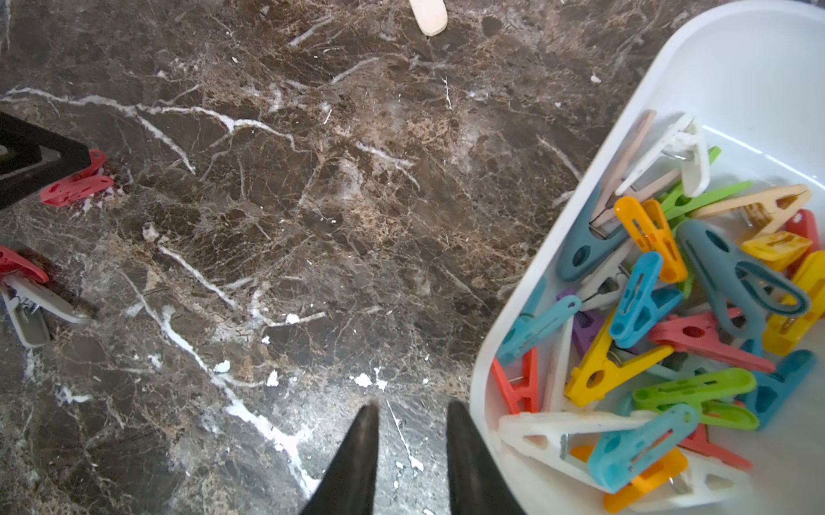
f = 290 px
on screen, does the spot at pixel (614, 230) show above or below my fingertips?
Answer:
above
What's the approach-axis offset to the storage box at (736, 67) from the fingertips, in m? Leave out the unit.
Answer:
0.117
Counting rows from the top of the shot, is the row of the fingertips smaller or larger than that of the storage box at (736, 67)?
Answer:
larger
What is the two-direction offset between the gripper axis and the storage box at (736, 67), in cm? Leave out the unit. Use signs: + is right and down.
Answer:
(17.1, -10.3)
